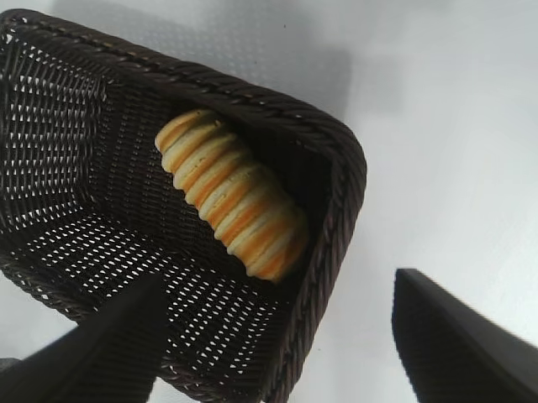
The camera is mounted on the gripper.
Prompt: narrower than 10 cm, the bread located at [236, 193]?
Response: yes

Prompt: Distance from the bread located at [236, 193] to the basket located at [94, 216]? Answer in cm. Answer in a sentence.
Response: The straight-line distance between the basket located at [94, 216] and the bread located at [236, 193] is 15.9 cm.

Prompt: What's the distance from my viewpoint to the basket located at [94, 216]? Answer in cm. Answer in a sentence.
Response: In camera coordinates, the basket located at [94, 216] has a depth of 38.3 cm.

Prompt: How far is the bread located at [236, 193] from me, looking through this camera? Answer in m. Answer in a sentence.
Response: The bread located at [236, 193] sits 0.296 m from the camera.

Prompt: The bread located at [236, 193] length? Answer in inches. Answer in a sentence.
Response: Measured end to end, the bread located at [236, 193] is approximately 5.3 in.

